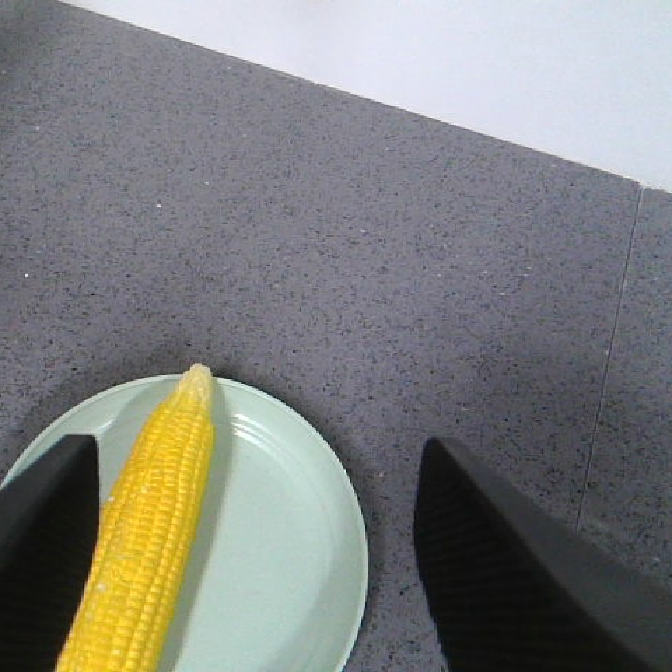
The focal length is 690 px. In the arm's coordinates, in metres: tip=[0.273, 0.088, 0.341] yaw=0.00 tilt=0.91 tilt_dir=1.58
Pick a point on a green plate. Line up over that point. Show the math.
Green plate: at (273, 588)
Going straight down, the gripper lands at: (252, 642)
Error right in the picture ≈ 0.010 m
Error up in the picture ≈ 0.024 m
Picture right, in the arm's axes = (cos(yaw), sin(yaw)) = (cos(0.00), sin(0.00)) = (1.000, 0.000)
Picture up, in the arm's axes = (-sin(yaw), cos(yaw)) = (0.000, 1.000)
Move = error right × picture right + error up × picture up = 0.010 × (1.000, 0.000) + 0.024 × (0.000, 1.000) = (0.010, 0.024) m
New position = tip + move = (0.273, 0.088) + (0.010, 0.024) = (0.283, 0.112) m
Distance to move = √(0.010² + 0.024²) = 0.026 m
Lined up to begin with (within 0.02 m)? 0.026 ≥ 0.02, so no
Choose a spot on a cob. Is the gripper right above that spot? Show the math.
Cob: at (153, 507)
Going straight down, the gripper lands at: (252, 642)
Error right in the picture ≈ -0.049 m
Error up in the picture ≈ 0.054 m
Picture right, in the arm's axes = (cos(yaw), sin(yaw)) = (cos(0.00), sin(0.00)) = (1.000, 0.000)
Picture up, in the arm's axes = (-sin(yaw), cos(yaw)) = (0.000, 1.000)
Move = error right × picture right + error up × picture up = -0.049 × (1.000, 0.000) + 0.054 × (0.000, 1.000) = (-0.049, 0.054) m
New position = tip + move = (0.273, 0.088) + (-0.049, 0.054) = (0.224, 0.142) m
Distance to move = √((-0.049)² + 0.054²) = 0.073 m
Lined up (within 0.02 m)? 0.073 ≥ 0.02, so no
